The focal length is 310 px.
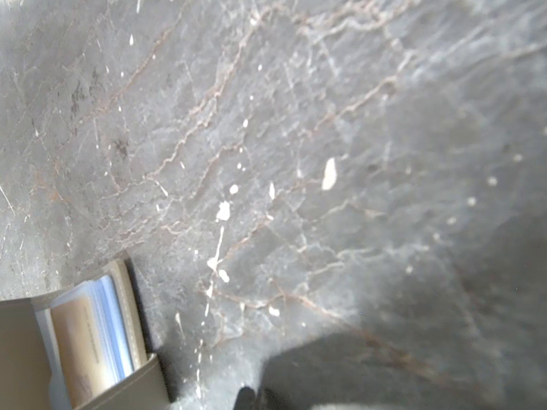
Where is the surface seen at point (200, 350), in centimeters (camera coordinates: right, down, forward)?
(-2.7, 5.1, 10.9)

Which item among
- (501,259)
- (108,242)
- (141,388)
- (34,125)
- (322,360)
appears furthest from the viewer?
(34,125)

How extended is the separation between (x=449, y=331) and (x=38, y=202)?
0.223 m

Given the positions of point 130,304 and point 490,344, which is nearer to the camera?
point 490,344

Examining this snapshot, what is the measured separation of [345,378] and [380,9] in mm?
81

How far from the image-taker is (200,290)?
107mm

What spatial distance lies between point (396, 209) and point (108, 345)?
13.6cm

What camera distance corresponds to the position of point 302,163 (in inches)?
3.21

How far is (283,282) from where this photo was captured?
0.285ft

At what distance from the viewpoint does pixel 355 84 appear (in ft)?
0.240

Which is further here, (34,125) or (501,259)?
(34,125)

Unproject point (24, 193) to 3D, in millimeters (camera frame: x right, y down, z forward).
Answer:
(-170, -7, 202)

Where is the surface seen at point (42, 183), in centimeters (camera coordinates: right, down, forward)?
(-14.2, -1.2, 18.2)

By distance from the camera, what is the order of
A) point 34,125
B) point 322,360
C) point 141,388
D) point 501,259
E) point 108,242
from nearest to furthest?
point 501,259, point 322,360, point 141,388, point 108,242, point 34,125

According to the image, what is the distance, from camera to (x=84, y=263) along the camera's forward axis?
0.158 metres

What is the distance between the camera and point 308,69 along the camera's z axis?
79 millimetres

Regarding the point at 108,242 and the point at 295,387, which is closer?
the point at 295,387

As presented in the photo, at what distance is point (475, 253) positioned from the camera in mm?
62

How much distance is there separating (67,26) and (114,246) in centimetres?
10.1

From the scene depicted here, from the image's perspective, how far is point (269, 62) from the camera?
0.086 meters

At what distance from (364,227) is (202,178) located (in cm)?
5.6

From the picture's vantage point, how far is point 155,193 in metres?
0.118

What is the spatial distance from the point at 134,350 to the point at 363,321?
101 millimetres
